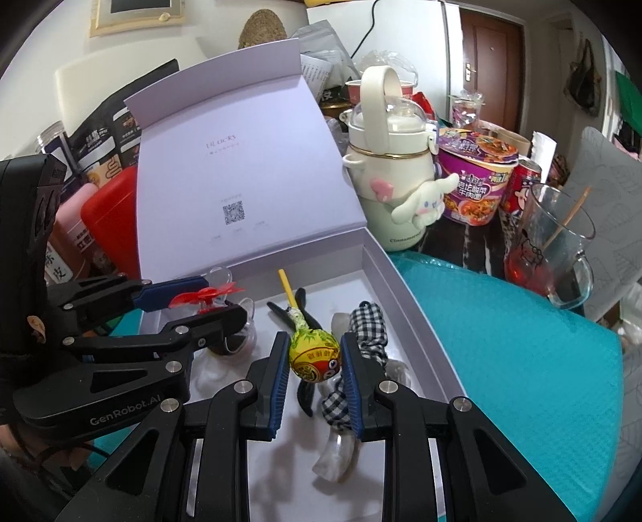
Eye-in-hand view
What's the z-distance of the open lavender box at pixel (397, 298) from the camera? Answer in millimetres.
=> 179 millimetres.
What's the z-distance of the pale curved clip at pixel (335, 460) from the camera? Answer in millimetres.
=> 111 millimetres.
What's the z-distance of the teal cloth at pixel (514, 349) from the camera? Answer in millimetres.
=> 157 millimetres.
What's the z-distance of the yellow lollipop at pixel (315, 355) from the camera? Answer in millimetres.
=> 102 millimetres.
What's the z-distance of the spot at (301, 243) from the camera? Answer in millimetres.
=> 207 millimetres.
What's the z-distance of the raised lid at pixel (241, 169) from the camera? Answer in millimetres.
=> 213 millimetres.
